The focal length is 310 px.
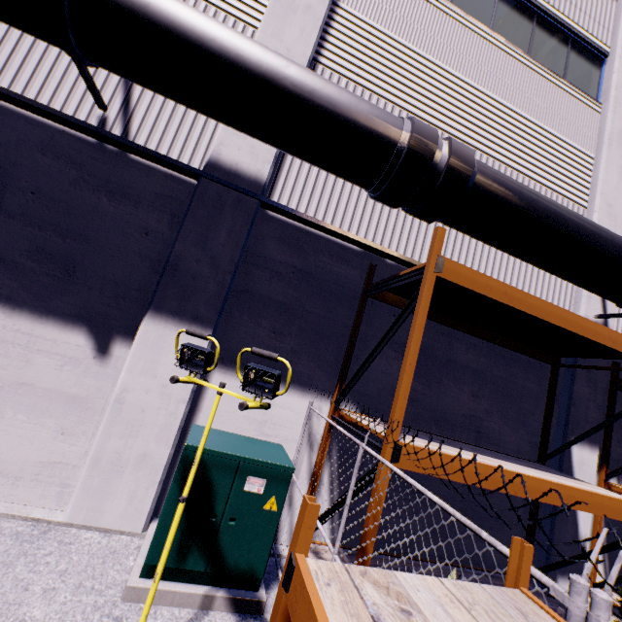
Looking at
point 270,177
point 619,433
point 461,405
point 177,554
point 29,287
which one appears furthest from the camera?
point 619,433

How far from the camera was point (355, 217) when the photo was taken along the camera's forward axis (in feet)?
18.5

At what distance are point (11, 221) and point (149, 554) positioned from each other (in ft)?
15.0

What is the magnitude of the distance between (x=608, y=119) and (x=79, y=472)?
12826 mm

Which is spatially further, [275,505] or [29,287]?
[29,287]

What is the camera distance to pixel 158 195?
4766mm

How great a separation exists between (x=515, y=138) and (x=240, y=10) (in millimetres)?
6125

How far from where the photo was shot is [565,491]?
3.90m

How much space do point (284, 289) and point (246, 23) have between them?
185 inches

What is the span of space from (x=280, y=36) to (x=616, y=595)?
1228cm

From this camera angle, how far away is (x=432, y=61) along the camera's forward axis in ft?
21.3

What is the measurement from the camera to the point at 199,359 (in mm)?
2756

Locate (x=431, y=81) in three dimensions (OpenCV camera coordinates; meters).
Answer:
(2.50, -4.75, 6.42)

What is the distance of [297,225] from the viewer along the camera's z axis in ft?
17.5

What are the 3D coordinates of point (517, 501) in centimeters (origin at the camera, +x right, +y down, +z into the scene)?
(398, 366, 599)

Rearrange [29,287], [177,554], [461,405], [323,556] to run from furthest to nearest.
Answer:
[461,405] > [323,556] > [29,287] > [177,554]

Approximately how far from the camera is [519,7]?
754 centimetres

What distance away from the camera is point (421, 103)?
6293 mm

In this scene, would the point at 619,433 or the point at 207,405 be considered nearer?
the point at 207,405

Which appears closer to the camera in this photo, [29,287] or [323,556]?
[29,287]

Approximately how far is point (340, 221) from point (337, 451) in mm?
3947

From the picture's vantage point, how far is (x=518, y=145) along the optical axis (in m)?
6.91

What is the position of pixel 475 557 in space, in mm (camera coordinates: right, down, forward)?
(2984, 4462, 5633)
